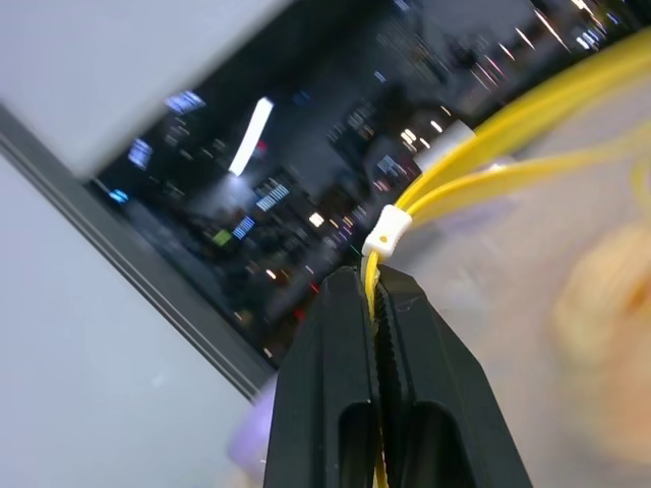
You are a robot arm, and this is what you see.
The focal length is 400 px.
**Work out how far the surface at (374, 268) is from the camera's viewpoint. In centimeters, please. Tell me briefly.**
Somewhere near 8.9 centimeters.

**Estimate depth: the surface at (383, 370). In centimeters, please. Tell me briefly.**
Close to 7.2 centimeters.

**Work out how far the surface at (381, 307) is from the camera's viewpoint. In centimeters, please. Tell me briefly.**
7.8 centimeters from the camera.

**What depth does the camera see the surface at (429, 341) at? In centimeters, please. Tell me briefly.**
6.8 centimeters from the camera.

